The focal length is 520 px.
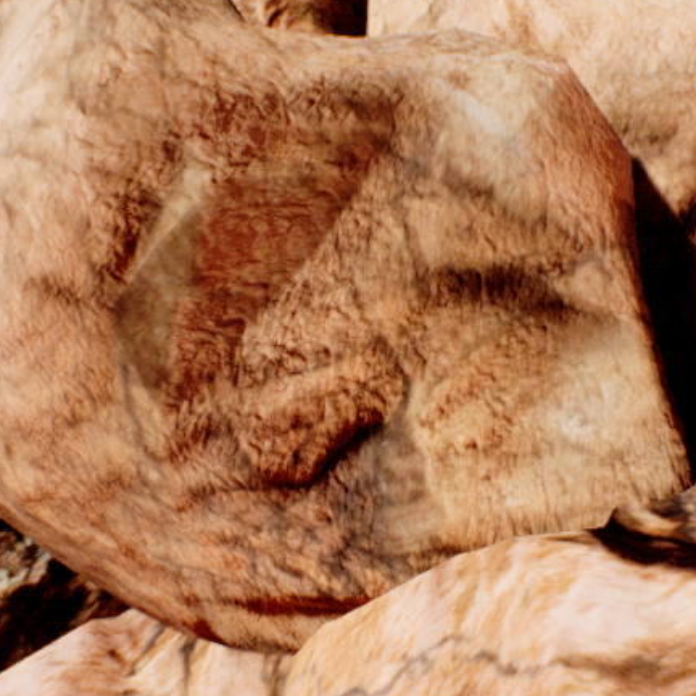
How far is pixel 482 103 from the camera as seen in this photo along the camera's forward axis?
4835 millimetres

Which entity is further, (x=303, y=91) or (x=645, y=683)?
(x=303, y=91)

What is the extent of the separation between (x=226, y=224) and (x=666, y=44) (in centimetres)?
568

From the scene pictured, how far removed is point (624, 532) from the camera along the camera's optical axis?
160 inches

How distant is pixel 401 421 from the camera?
4814mm

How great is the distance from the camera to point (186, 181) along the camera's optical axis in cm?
488

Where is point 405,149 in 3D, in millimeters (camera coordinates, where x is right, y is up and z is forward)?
(596, 1982, 5124)

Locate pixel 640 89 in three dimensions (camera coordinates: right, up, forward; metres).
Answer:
(3.54, 3.11, 5.88)

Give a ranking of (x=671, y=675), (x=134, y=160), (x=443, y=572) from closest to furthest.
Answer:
(x=671, y=675) < (x=443, y=572) < (x=134, y=160)

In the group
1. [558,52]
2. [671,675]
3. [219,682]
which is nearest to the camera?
[671,675]

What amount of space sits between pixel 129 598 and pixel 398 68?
274 inches

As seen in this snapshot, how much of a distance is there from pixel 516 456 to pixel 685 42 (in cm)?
546

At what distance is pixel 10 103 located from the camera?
5045 mm

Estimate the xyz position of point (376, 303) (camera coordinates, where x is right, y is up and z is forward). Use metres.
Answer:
(0.30, 0.43, 5.07)

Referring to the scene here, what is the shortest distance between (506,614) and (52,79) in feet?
19.1

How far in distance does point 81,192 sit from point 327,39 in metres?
3.00

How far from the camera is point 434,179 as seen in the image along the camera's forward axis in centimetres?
507

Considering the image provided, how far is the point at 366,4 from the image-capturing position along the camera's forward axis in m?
8.93

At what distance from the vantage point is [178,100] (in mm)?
4909

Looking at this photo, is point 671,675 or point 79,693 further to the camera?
point 79,693

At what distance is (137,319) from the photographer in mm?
4792

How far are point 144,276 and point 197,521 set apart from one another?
7.72 feet
